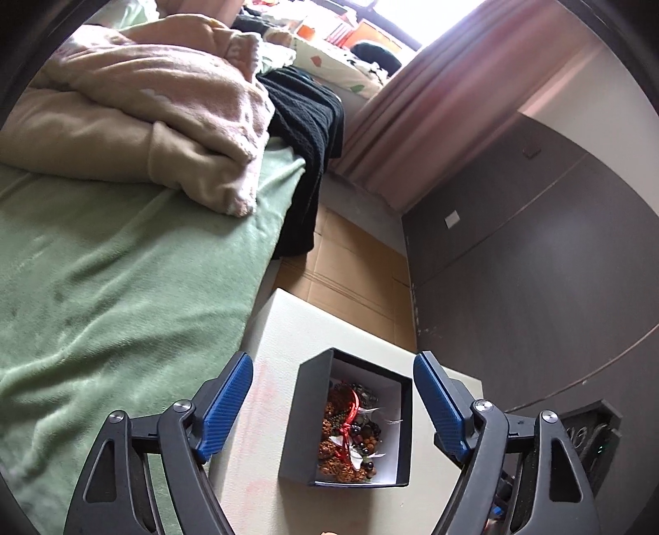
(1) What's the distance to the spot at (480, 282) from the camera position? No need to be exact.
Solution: 902 mm
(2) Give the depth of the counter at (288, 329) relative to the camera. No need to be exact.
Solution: 254 mm
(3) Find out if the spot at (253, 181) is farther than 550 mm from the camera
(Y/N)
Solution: N
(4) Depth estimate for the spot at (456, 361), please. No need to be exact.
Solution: 847 mm
